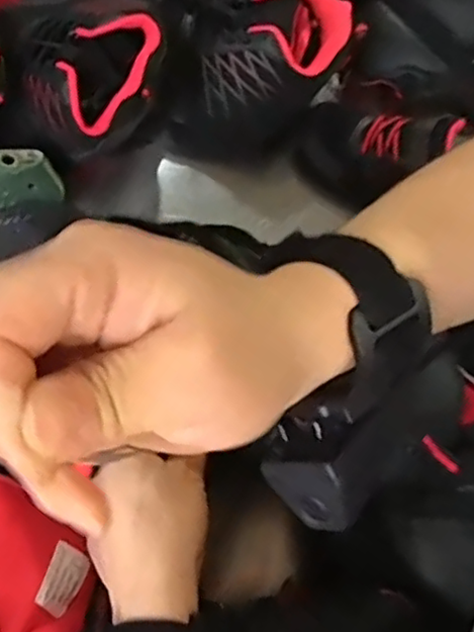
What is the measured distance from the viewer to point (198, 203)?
0.665 metres

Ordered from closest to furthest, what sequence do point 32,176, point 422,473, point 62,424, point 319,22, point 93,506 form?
point 62,424, point 93,506, point 422,473, point 32,176, point 319,22

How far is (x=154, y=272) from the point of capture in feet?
0.508

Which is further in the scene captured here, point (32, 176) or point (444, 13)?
point (444, 13)

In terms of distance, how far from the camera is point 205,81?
0.630m

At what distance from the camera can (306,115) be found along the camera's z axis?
63.9 cm

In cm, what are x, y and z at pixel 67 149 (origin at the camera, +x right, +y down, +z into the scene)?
(-16.0, -15.7, 59.3)

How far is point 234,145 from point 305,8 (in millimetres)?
144

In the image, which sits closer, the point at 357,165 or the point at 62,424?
the point at 62,424

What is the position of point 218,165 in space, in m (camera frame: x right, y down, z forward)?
(-0.021, -0.155, 0.669)

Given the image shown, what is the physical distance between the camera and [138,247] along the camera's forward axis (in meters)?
0.160

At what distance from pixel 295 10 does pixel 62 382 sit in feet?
1.915

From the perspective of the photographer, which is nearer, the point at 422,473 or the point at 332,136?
the point at 422,473

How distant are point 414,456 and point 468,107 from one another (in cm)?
42.0

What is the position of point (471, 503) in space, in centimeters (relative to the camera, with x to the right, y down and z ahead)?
(13.5, 10.9, 40.7)

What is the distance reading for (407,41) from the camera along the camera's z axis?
652 mm

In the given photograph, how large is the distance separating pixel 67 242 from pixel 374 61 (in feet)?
1.932

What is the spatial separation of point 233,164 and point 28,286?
54.7 centimetres

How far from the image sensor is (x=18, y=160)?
566 mm

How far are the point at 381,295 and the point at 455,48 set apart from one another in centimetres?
55.1

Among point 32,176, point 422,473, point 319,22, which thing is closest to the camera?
point 422,473

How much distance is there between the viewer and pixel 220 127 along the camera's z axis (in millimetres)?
643

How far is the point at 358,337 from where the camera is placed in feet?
0.678
